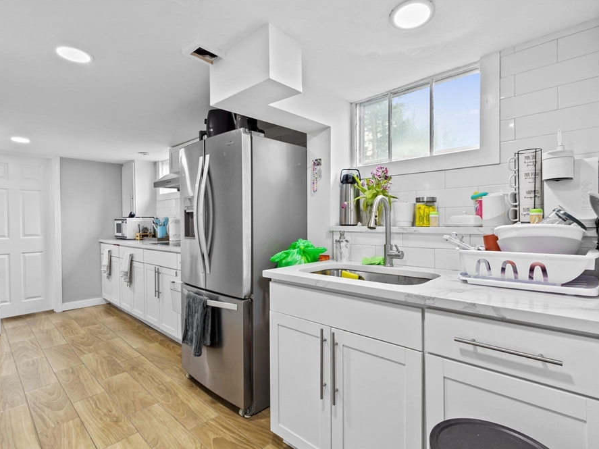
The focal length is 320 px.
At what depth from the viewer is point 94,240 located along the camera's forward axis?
4.82m

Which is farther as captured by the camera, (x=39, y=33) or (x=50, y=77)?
(x=50, y=77)

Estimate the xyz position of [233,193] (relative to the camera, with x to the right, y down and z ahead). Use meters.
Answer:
(-0.42, -0.20, 2.03)

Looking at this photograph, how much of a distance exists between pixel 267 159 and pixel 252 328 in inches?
43.4

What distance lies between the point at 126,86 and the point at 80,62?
1.23 feet

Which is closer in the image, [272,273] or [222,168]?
[272,273]

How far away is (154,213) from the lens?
4.94m

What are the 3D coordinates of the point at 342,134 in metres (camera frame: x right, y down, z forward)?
(0.31, -0.67, 2.39)

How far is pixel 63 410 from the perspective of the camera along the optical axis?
6.68ft

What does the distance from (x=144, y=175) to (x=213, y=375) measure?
12.0ft

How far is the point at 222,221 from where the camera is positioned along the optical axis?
2091mm

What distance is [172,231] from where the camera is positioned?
393 cm

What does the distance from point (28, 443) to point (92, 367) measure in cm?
95

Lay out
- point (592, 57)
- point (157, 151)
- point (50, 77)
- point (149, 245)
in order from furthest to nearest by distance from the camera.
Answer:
point (157, 151)
point (149, 245)
point (50, 77)
point (592, 57)

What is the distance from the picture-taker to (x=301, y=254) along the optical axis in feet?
6.99

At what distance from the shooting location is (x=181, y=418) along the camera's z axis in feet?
6.46

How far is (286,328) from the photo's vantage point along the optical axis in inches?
65.6

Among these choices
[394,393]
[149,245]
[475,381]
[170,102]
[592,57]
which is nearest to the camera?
[475,381]

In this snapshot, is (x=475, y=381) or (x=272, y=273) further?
(x=272, y=273)

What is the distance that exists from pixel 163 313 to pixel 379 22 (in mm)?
3124

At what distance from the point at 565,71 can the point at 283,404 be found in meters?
2.15

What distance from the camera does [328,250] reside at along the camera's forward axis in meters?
2.35

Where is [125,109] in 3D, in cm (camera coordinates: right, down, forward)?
(-148, -98, 265)
